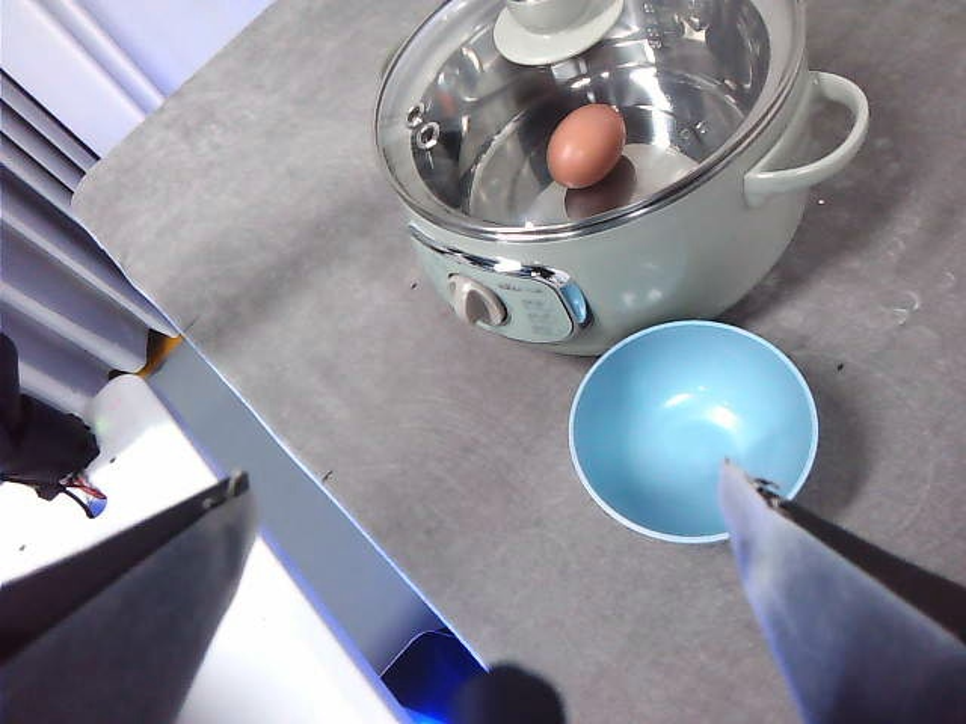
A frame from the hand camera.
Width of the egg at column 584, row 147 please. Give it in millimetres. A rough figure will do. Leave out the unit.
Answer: 54
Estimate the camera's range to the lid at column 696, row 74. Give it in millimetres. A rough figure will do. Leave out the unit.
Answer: 432
